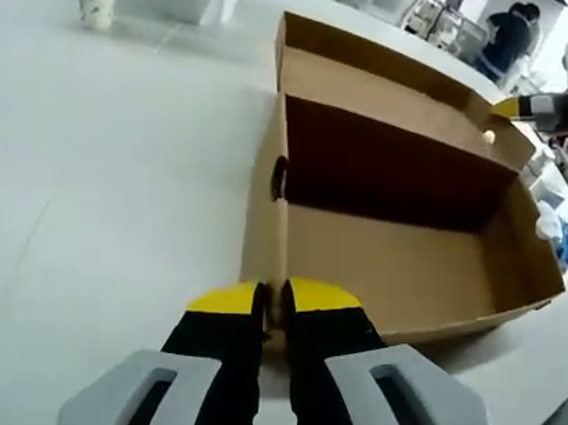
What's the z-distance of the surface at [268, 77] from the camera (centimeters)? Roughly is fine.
36 cm
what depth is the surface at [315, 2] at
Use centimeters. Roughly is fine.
71 cm
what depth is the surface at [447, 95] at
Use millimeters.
346 mm
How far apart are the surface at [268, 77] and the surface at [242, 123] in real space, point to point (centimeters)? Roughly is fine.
11 cm
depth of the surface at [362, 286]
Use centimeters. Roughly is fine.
22 cm
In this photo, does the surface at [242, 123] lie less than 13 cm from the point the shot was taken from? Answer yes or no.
no
